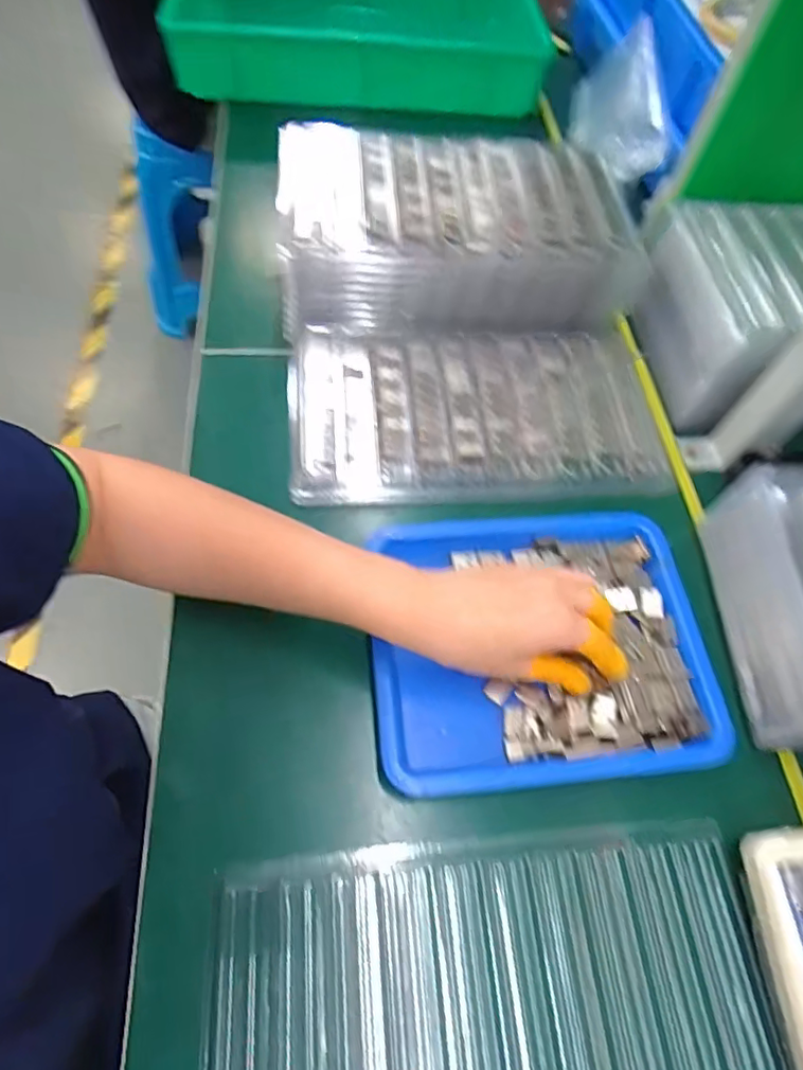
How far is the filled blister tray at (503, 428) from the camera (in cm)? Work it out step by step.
Edge pixels: (290, 421), (654, 421)
True size: about 29.5 cm
Size in the image = 654 - 290 = 364 px
Focal length: about 600 px
Depth = focal length * true size / size in the image = 600 * 29.5 / 364 = 48.6 cm
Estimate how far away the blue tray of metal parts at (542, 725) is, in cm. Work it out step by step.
Edge pixels: (370, 667), (712, 667)
True size: about 22.4 cm
Size in the image = 712 - 370 = 342 px
Depth = focal length * true size / size in the image = 600 * 22.4 / 342 = 39.3 cm
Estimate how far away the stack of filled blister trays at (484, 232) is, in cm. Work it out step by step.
Edge pixels: (279, 243), (638, 230)
True size: about 31.8 cm
Size in the image = sqrt((638 - 279)^2 + (243 - 230)^2) = 359 px
Depth = focal length * true size / size in the image = 600 * 31.8 / 359 = 53.1 cm
